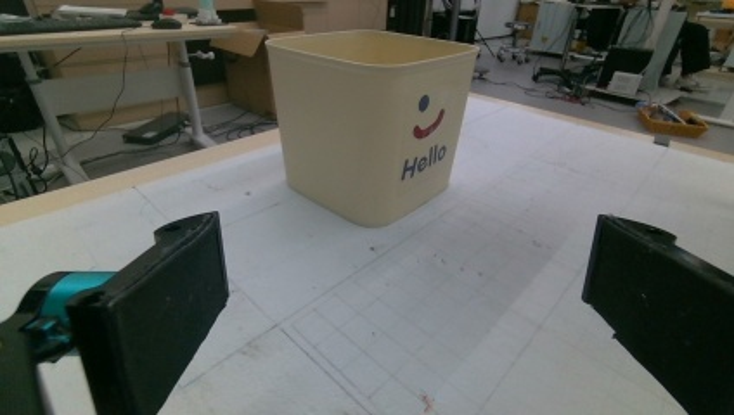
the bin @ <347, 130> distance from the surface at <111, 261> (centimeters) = 21.7
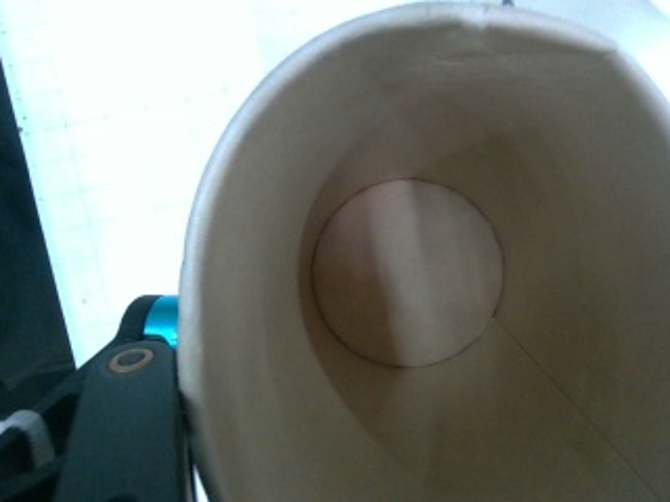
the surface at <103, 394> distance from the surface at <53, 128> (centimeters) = 26.9
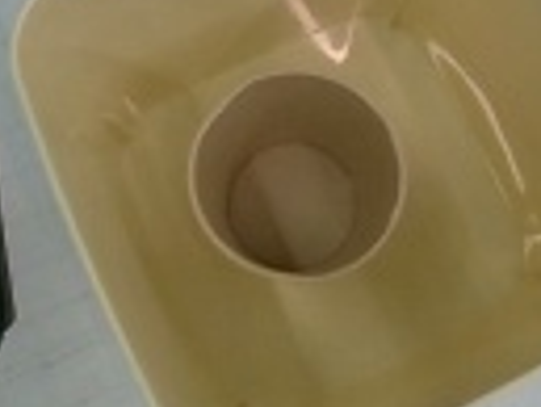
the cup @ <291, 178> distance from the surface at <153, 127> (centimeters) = 6.2
